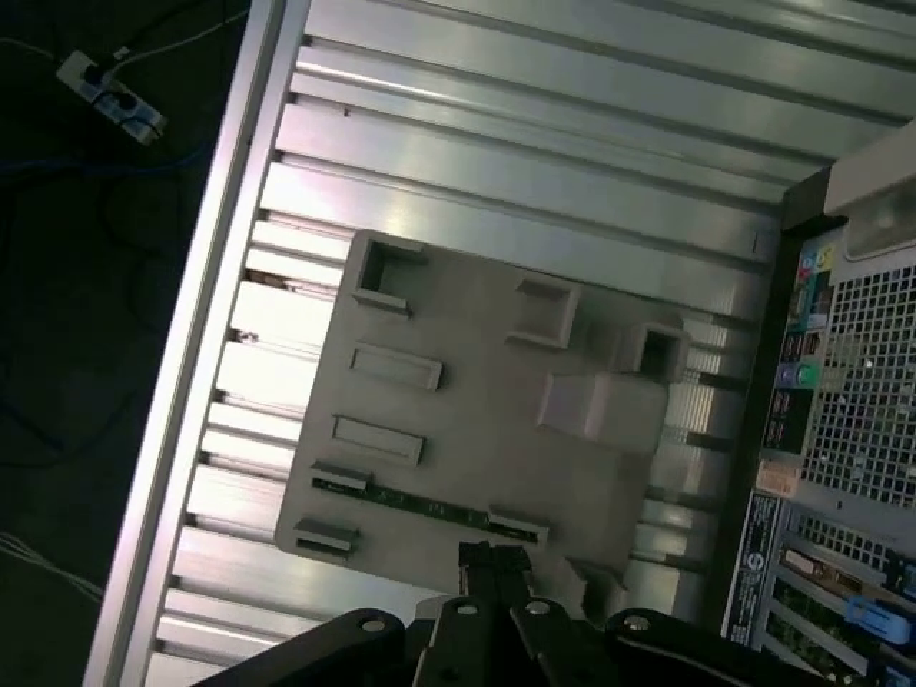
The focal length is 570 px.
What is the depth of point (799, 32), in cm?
37.4
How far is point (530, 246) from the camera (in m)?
0.36
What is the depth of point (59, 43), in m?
1.16
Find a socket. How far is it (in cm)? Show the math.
Pixel: (112, 99)
Endpoints: (64, 61), (159, 135)
Size in the image = sqrt((159 - 64)^2 + (135 - 61)^2) = 120 px
Actual size: about 23.4 cm
Distance from the camera = focal length * actual size / size in the image = 570 * 23.4 / 120 = 111.2 cm
